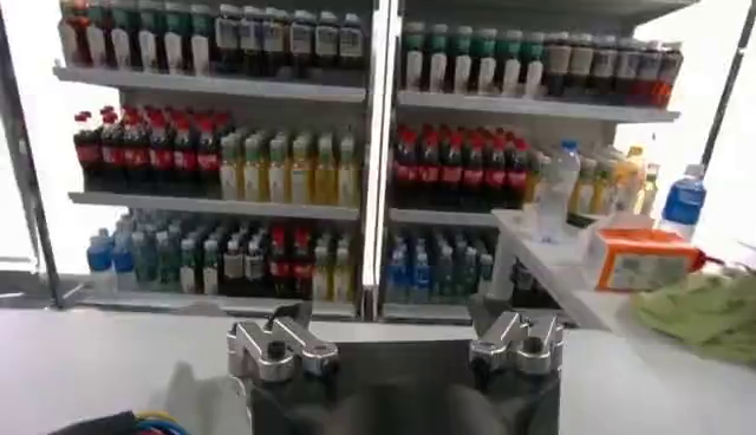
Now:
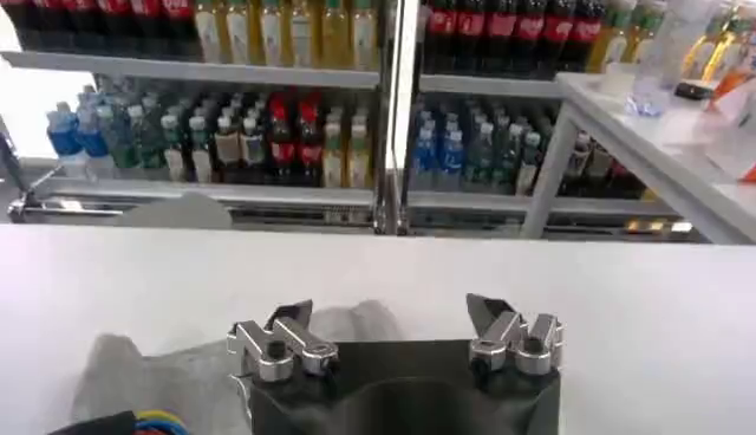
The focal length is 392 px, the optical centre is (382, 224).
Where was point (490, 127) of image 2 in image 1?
[450, 249]
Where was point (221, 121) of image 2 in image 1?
[230, 244]
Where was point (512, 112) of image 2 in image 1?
[469, 238]
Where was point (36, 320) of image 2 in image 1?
[129, 362]
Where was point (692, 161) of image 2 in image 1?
[570, 275]
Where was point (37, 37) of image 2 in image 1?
[98, 182]
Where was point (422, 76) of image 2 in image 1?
[392, 209]
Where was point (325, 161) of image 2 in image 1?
[314, 278]
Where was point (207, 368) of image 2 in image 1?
[226, 386]
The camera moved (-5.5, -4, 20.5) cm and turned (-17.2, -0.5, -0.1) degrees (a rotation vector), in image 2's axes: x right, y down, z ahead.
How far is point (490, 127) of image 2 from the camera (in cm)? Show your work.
Same point in image 1: (450, 249)
Lens distortion: small
With the camera's turn undone = (450, 249) rotated by (17.2, 0.5, 0.1) degrees = (455, 130)
Shift in x = 455 − 490 = -35 px
Pixels from centre = 455 − 382 = 73 px
Depth = (focal length × move right − pixels from centre × move ahead) / shift = (392 × (-5.5) − 73 × 20.5) / (-35) = (-2156 − 1496.5) / (-35) = -3652.5 / (-35) = 104.4 cm
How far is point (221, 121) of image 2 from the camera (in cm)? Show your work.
Same point in image 1: (230, 244)
Lens distortion: small
With the camera's turn undone = (230, 244) rotated by (17.2, 0.5, 0.1) degrees = (229, 124)
Shift in x = 229 − 221 = 8 px, too small to triangulate
Estimated depth ≈ 103.0 cm
